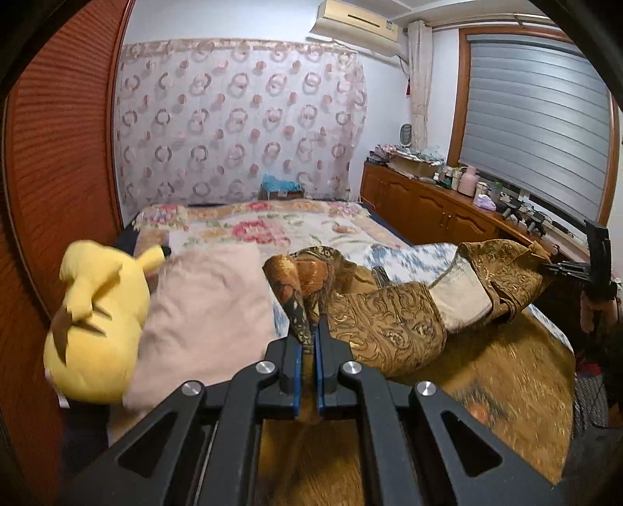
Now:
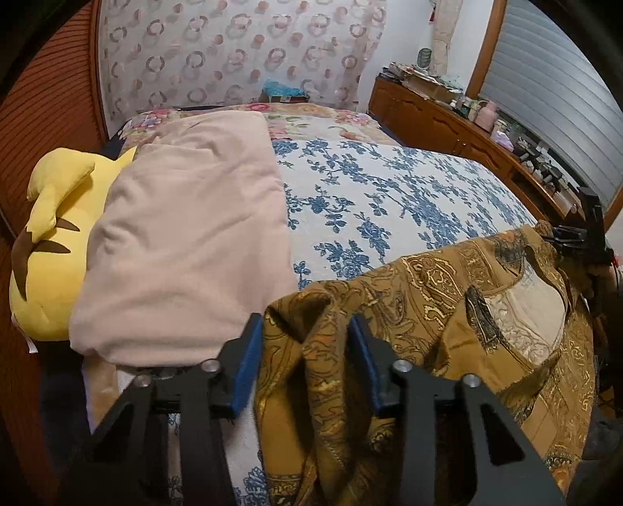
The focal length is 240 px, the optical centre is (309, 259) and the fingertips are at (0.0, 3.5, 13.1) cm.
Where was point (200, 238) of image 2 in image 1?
[219, 345]
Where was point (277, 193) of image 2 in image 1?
[268, 313]
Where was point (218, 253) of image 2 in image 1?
[230, 355]
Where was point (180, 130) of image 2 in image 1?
[197, 258]
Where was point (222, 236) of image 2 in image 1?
[232, 345]
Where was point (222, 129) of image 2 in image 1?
[227, 265]
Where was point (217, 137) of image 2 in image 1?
[224, 271]
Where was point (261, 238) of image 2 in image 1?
[257, 346]
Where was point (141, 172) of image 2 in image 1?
[175, 295]
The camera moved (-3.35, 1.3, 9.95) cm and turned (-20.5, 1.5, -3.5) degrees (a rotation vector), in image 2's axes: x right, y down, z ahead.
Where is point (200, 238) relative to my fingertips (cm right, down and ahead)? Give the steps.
In image 1: (219, 345)
Lens distortion: too large to triangulate
Depth ≈ 14.0 cm
Right of the camera ≈ -6.9 cm
Down from the camera ≈ -1.3 cm
From the fingertips = (right, down, depth) − fingertips = (-6.9, -1.3, 14.0) − (0.0, 3.5, 13.1) = (-6.9, -4.8, 0.9) cm
Between the fingers? no
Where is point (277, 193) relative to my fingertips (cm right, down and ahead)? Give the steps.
In image 1: (268, 313)
Lens distortion: too large to triangulate
Depth ≈ 18.7 cm
Right of the camera ≈ -2.6 cm
Down from the camera ≈ -5.3 cm
From the fingertips = (right, down, depth) − fingertips = (-2.6, -5.3, 18.7) − (0.0, 3.5, 13.1) = (-2.6, -8.8, 5.6) cm
Between the fingers? no
